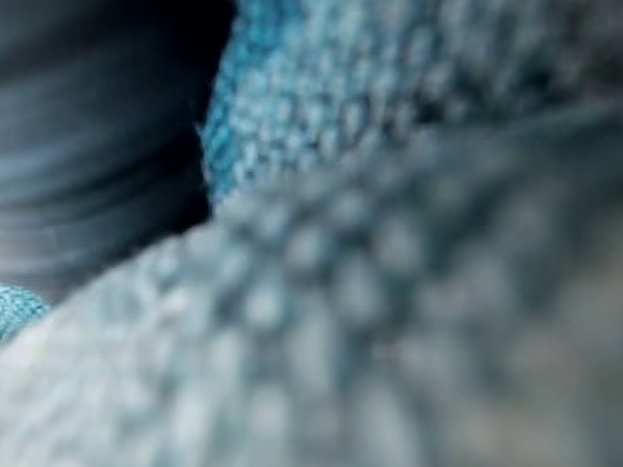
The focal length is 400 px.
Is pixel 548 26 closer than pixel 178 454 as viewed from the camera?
No

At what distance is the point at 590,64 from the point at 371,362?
3.5 centimetres

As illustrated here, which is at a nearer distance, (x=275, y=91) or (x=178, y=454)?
(x=178, y=454)

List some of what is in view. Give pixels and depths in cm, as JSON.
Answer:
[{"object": "cushion", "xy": [439, 284], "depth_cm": 3.3}]

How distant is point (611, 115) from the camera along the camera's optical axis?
0.036 meters

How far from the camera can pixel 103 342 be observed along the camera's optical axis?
0.027 metres

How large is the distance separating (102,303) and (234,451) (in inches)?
0.64

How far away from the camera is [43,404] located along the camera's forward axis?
0.028 metres

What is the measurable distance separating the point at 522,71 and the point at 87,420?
0.049m

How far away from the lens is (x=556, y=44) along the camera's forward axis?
0.137ft

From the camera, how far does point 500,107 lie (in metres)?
0.045

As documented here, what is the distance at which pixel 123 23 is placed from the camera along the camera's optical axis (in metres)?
0.038

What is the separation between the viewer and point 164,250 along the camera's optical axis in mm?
35

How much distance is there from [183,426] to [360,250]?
0.020 m

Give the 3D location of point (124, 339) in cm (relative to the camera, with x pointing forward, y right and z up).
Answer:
(2.7, -1.3, -0.7)

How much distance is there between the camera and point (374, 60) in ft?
0.119

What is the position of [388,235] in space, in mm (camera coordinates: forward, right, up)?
(36, 7, 0)
